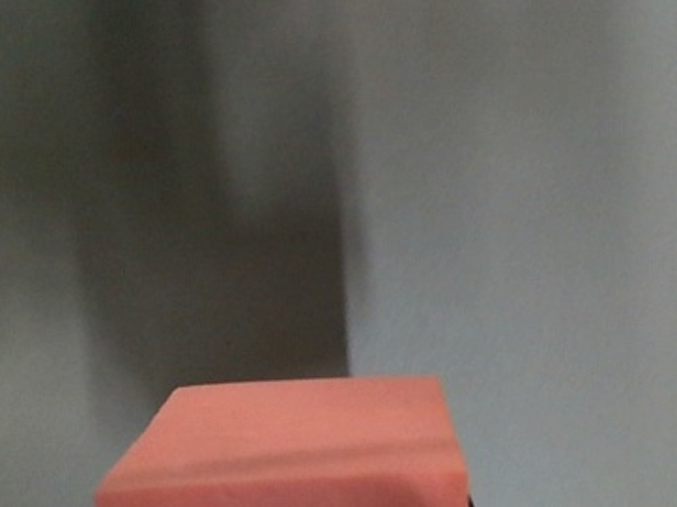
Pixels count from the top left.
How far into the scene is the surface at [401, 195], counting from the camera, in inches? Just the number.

9

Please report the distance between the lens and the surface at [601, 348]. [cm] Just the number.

25

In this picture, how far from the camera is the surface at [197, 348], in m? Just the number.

0.23

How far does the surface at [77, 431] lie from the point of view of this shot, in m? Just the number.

0.23

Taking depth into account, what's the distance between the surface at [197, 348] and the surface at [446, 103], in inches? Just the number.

4

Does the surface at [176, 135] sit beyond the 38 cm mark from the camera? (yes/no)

No.

